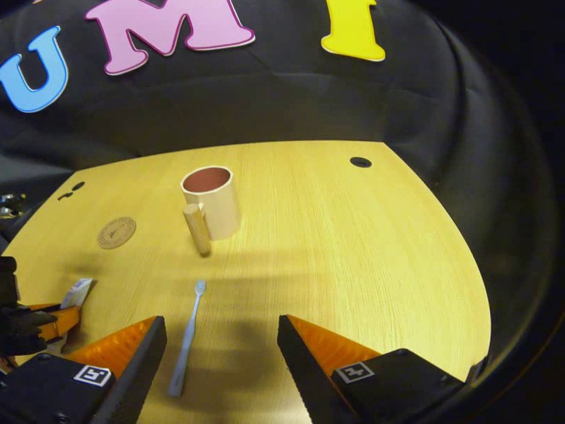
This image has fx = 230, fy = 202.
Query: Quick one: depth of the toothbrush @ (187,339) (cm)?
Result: 20.7 centimetres or so.
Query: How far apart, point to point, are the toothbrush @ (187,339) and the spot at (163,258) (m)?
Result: Approximately 0.157 metres.
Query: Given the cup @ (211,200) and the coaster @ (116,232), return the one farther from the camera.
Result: Looks like the coaster.
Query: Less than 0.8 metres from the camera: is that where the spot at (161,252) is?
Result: Yes.
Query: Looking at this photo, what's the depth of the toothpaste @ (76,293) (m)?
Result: I'd say 0.218 metres.
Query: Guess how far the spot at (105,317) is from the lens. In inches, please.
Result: That's 8.4 inches.
